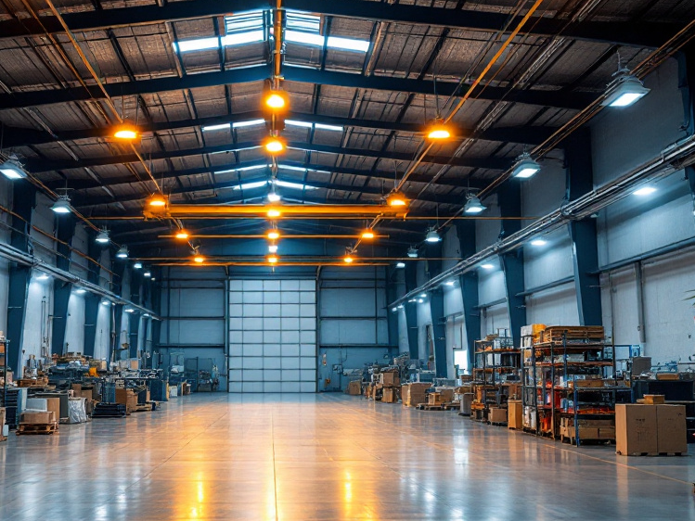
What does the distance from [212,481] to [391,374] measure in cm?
2639

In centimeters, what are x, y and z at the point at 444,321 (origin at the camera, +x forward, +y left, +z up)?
(3800, -469, -295)

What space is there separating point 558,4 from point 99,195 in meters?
21.2

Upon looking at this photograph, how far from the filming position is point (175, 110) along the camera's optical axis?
22.5m

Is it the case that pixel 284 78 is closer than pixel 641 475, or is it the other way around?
pixel 641 475

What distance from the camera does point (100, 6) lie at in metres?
14.8

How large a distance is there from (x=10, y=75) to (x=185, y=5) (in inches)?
211

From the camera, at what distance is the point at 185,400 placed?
36977mm

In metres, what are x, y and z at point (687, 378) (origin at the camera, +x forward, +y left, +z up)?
(16.80, -7.05, -2.46)

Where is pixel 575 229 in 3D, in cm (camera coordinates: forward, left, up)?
(2197, -631, 88)

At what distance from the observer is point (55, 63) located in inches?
676

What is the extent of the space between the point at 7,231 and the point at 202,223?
17620mm

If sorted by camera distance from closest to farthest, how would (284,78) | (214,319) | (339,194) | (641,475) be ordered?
(641,475) → (284,78) → (339,194) → (214,319)

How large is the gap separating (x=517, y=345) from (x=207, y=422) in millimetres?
10567

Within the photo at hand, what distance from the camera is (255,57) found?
1995cm

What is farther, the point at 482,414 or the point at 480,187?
the point at 480,187

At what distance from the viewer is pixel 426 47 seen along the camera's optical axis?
17754mm

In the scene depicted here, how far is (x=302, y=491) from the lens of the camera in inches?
392

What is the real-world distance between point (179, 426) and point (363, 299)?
26736 millimetres

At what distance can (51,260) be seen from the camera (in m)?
29.2

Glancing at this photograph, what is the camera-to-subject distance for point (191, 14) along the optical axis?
50.1 feet

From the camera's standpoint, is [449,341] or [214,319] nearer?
[449,341]

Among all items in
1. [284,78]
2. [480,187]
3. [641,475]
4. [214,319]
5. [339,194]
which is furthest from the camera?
[214,319]
